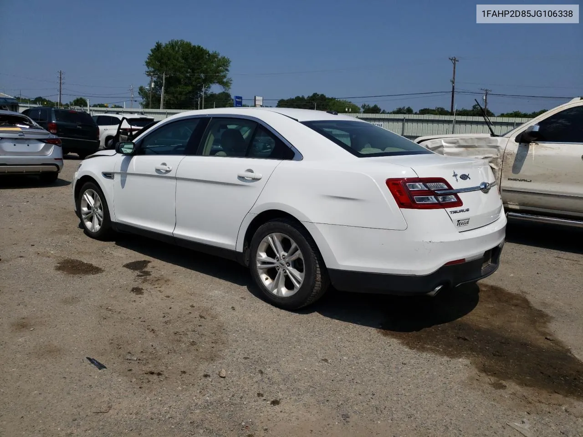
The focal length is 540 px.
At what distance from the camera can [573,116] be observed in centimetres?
702

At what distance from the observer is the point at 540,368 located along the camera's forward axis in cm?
367

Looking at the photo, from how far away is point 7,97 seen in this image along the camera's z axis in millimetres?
40906

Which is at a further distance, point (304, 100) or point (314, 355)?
point (304, 100)

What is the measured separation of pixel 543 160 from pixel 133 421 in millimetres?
6161

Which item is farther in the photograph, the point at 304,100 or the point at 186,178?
the point at 304,100

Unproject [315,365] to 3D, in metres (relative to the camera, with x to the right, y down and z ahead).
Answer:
(0.16, 0.99, 3.61)

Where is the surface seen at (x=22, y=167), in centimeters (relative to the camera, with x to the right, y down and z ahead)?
(-504, -95, 1011)

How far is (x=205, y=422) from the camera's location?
2928 mm

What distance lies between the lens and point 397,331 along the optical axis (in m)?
4.24

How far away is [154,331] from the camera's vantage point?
13.3 feet

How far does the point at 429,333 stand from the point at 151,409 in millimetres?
2201

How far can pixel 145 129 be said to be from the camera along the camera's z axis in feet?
20.2

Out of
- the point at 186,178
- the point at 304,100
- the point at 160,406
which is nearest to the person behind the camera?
the point at 160,406

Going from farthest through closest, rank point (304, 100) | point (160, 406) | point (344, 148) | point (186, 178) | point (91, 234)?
1. point (304, 100)
2. point (91, 234)
3. point (186, 178)
4. point (344, 148)
5. point (160, 406)

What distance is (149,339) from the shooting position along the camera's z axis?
3.91 meters

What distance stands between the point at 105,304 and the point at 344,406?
93.7 inches

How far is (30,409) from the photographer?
2994mm

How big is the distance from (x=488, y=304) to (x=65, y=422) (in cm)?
363

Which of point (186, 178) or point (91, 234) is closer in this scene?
point (186, 178)

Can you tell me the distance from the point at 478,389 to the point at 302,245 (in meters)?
1.63

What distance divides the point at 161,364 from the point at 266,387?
0.74 metres

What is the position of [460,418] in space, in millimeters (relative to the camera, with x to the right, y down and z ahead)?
(953, 1127, 3035)
